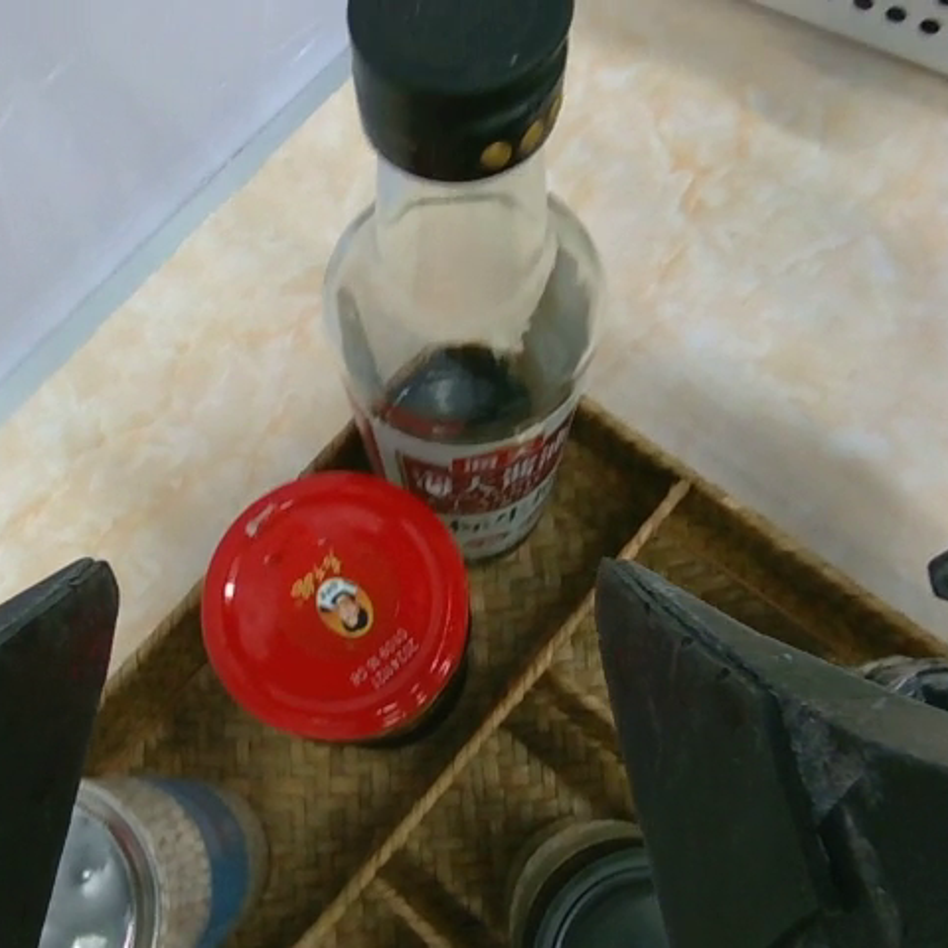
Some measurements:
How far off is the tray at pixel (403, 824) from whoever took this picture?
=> It's roughly 0.259 m from the lens.
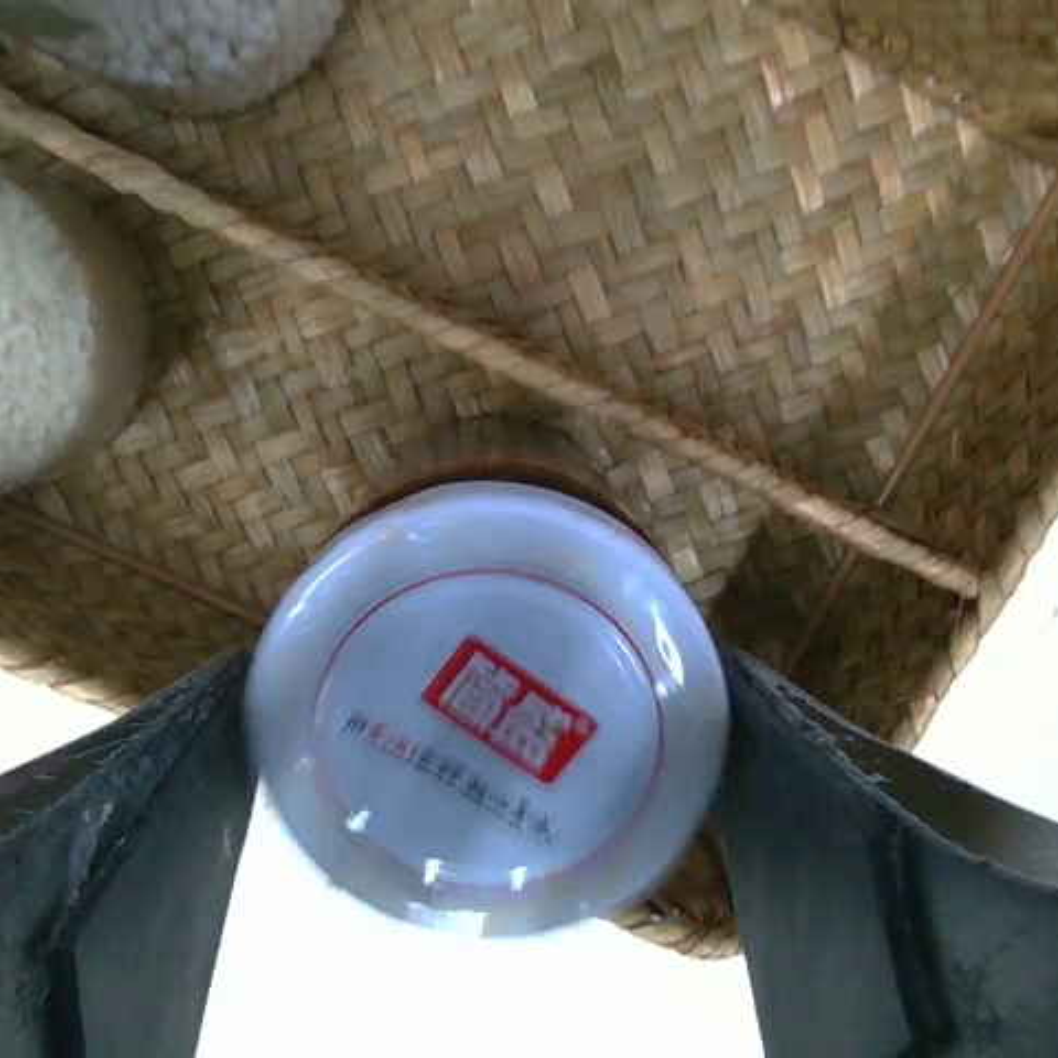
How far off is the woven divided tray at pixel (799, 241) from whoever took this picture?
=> It's roughly 0.202 m from the lens.
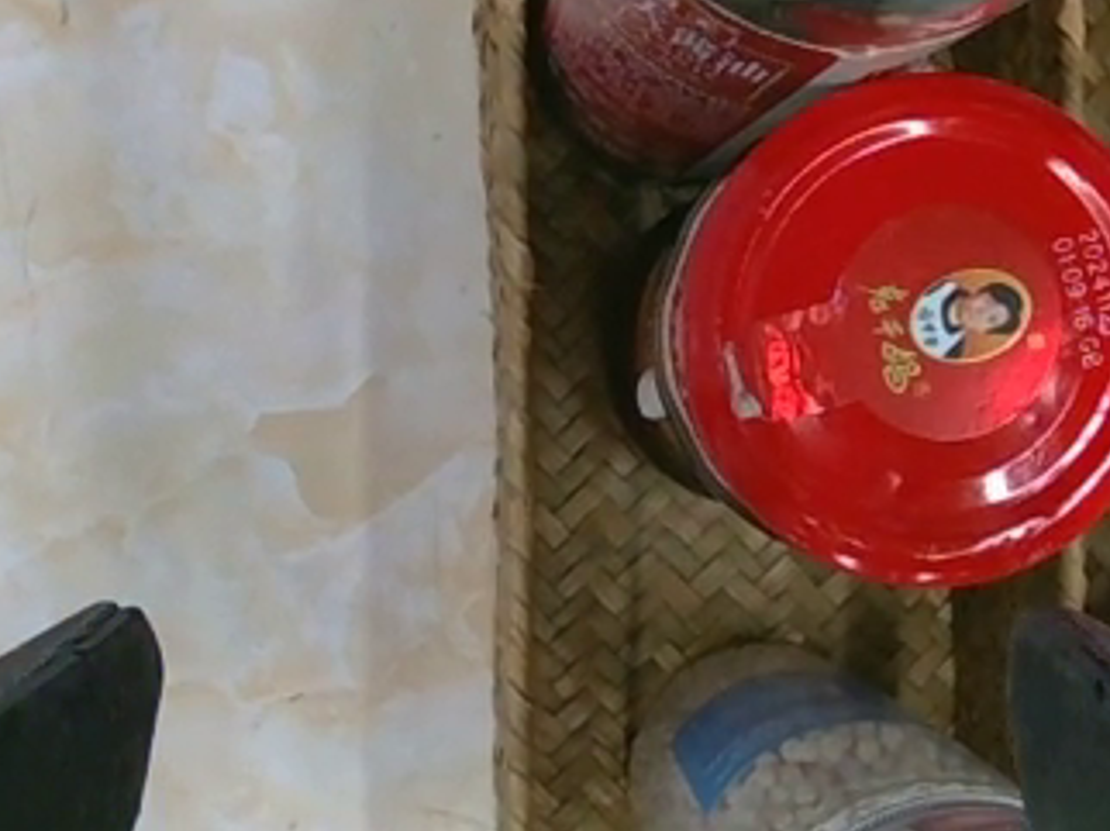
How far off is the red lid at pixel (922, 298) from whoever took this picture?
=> It's roughly 0.189 m from the lens.
